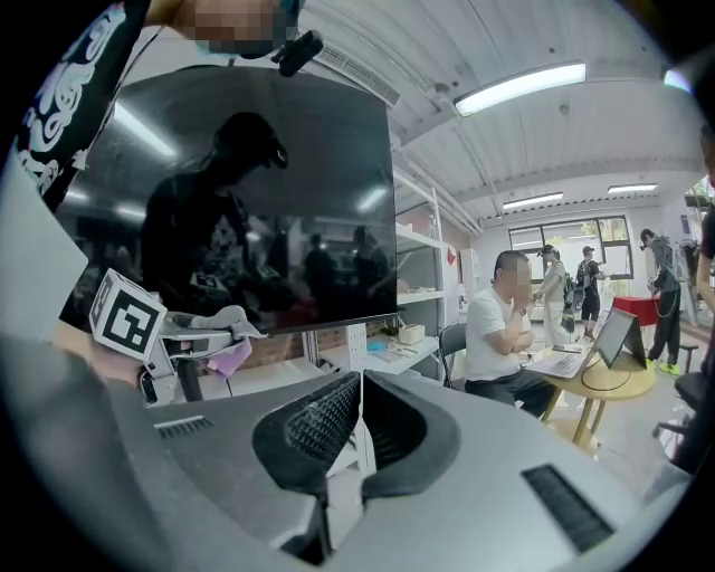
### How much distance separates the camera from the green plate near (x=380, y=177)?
I don't see a green plate.

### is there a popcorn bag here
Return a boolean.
False

### Where in the image can you see a screen?
(x=258, y=189)

### Can you tell how far the white shelf near (x=387, y=354) is from the camera?
Approx. 45.4 inches.

